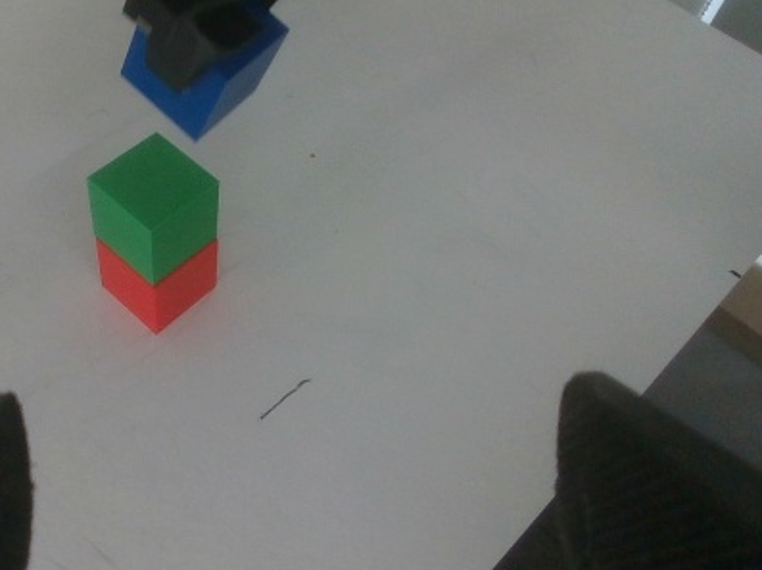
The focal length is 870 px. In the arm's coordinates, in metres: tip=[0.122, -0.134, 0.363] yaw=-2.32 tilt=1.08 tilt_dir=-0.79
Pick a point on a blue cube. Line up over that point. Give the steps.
Blue cube: pixel (200, 108)
Going straight down, the gripper lands: below the picture
Offset right in the picture ~ -0.024 m
Offset up in the picture ~ 0.232 m
Picture right, in the arm's axes = (cos(yaw), sin(yaw)) = (cos(-2.32), sin(-2.32)) = (-0.681, -0.732)
Picture up, in the arm's axes = (-sin(yaw), cos(yaw)) = (0.732, -0.681)
Move = offset right * picture right + offset up * picture up = -0.024 * (-0.681, -0.732) + 0.232 * (0.732, -0.681) = (0.186, -0.140) m
Goal = tip + move = (0.122, -0.134) + (0.186, -0.140) = (0.308, -0.274) m
Distance to move = sqrt(0.186**2 + (-0.140)**2) = 0.233 m
Already lined up (within 0.02 m)? 0.233 >= 0.02, so no
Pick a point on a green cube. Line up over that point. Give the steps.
Green cube: pixel (154, 200)
Going straight down, the gripper lands: below the picture
Offset right in the picture ~ -0.051 m
Offset up in the picture ~ 0.250 m
Picture right, in the arm's axes = (cos(yaw), sin(yaw)) = (cos(-2.32), sin(-2.32)) = (-0.681, -0.732)
Picture up, in the arm's axes = (-sin(yaw), cos(yaw)) = (0.732, -0.681)
Move = offset right * picture right + offset up * picture up = -0.051 * (-0.681, -0.732) + 0.250 * (0.732, -0.681) = (0.218, -0.133) m
Goal = tip + move = (0.122, -0.134) + (0.218, -0.133) = (0.340, -0.267) m
Distance to move = sqrt(0.218**2 + (-0.133)**2) = 0.255 m
Already lined up (within 0.02 m)? 0.255 >= 0.02, so no
